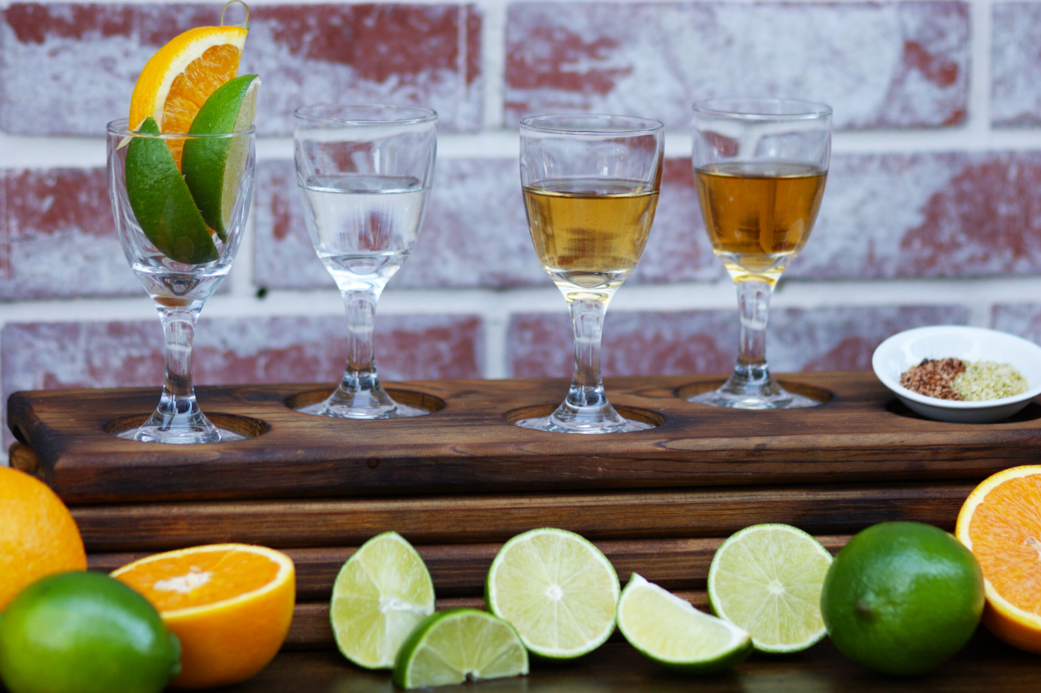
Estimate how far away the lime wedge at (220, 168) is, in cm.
162.2
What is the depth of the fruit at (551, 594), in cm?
161.9
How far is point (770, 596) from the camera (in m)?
1.618
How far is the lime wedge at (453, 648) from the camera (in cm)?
158.5
